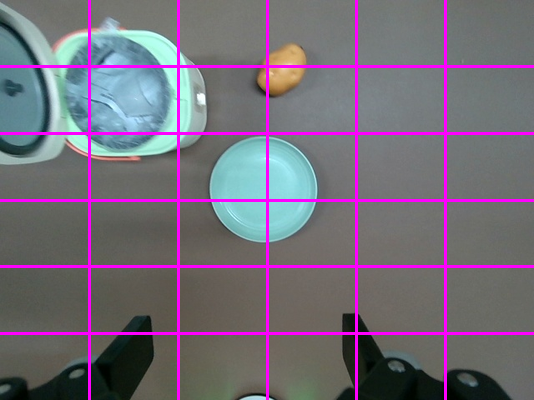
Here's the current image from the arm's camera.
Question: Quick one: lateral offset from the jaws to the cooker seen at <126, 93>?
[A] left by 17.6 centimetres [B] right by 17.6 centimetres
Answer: A

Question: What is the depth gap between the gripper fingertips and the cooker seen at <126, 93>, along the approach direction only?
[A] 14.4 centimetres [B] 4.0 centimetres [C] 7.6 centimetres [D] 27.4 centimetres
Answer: D

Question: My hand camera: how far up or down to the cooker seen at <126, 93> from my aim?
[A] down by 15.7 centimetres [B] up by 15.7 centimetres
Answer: B

